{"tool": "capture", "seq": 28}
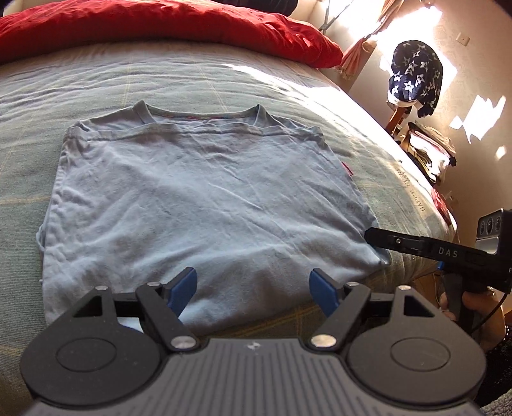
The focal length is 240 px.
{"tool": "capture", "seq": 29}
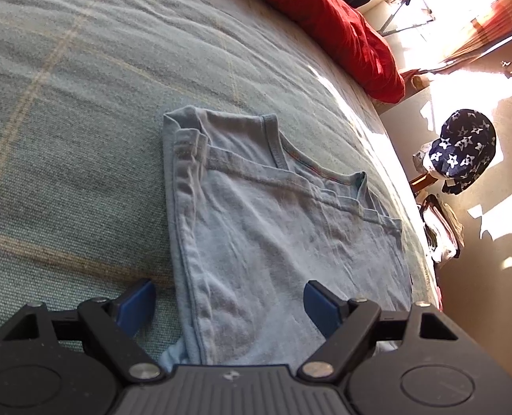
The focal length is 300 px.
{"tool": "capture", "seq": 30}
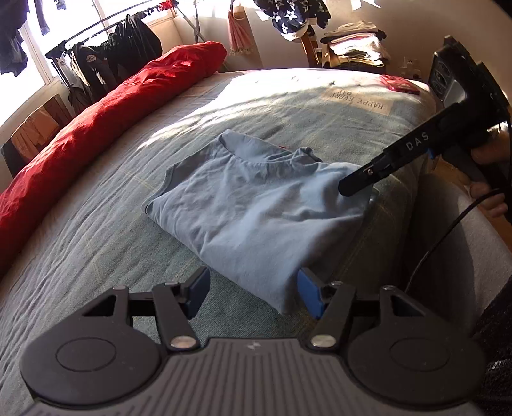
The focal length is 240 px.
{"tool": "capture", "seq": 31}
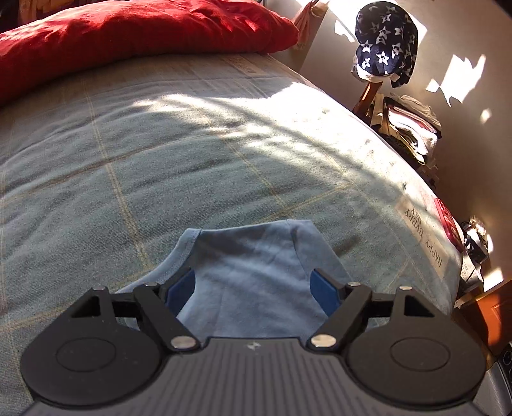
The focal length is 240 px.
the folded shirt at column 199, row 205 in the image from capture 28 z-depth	22.1 centimeters
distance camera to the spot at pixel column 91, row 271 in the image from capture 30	30.7 centimeters
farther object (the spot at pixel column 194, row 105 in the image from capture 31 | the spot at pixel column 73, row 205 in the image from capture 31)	the spot at pixel column 194, row 105 in the image from capture 31
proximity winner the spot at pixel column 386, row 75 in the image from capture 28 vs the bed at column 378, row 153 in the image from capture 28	the bed at column 378, row 153 in the image from capture 28
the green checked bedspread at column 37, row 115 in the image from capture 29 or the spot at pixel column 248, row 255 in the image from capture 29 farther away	the spot at pixel column 248, row 255 in the image from capture 29
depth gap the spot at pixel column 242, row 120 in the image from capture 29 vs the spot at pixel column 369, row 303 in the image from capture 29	14.1 centimeters
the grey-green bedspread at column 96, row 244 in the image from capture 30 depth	34.7 centimeters
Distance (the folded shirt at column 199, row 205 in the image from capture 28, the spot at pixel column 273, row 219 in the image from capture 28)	7.5 centimeters
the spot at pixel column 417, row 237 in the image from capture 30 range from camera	28.4 centimeters
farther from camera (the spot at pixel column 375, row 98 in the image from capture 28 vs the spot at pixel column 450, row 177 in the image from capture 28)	the spot at pixel column 375, row 98 in the image from capture 28
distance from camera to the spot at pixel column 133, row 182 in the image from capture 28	21.0 centimeters
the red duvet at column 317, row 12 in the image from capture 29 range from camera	59.1 centimeters
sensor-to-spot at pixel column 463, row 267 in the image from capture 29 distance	135.2 centimeters
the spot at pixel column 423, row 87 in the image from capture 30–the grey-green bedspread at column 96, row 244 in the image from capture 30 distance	82.9 centimeters
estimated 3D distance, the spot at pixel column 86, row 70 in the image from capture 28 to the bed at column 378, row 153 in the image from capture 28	67.5 centimeters
